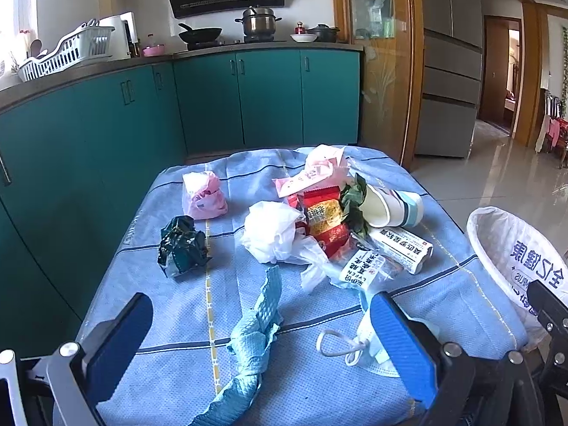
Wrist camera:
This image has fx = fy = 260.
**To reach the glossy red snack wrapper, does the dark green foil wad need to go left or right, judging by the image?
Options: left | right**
right

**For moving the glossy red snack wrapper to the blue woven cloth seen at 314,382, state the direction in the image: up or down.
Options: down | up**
down

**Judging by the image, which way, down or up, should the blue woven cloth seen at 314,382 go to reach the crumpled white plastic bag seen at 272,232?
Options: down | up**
up

